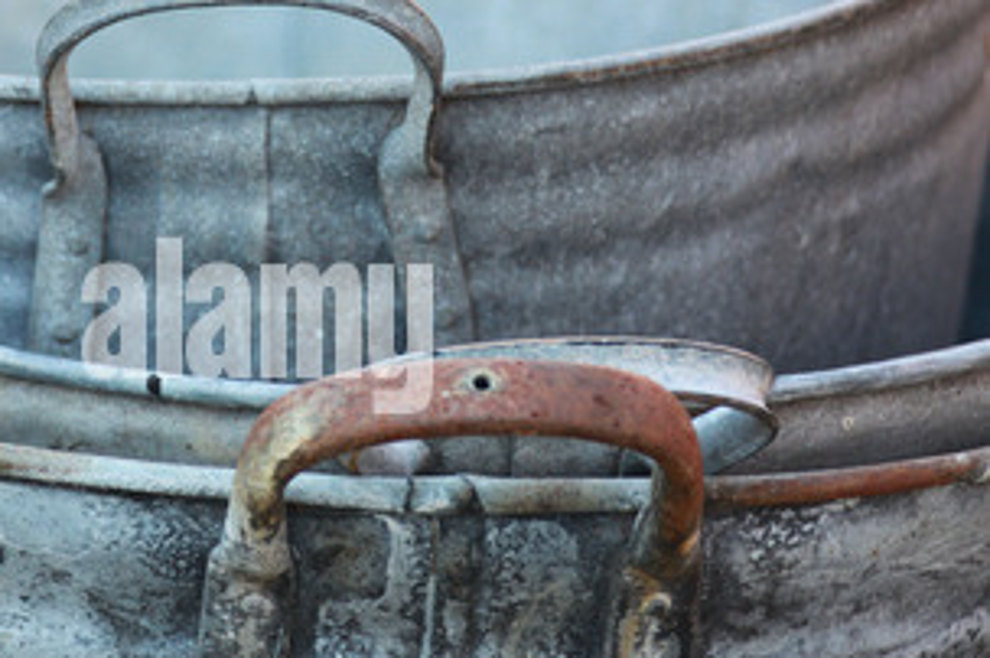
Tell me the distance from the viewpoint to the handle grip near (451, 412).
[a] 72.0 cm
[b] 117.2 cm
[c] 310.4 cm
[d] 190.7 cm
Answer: a
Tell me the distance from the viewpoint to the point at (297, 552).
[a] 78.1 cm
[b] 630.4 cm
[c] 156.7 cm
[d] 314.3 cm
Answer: a
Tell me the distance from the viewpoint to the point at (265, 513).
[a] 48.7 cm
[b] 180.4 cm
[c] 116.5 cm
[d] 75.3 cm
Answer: d
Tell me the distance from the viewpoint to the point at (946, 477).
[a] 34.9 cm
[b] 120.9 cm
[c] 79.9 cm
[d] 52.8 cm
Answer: c
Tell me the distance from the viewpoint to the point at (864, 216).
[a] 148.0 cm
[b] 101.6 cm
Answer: b
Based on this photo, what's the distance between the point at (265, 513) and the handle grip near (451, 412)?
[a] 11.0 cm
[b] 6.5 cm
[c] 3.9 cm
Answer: b
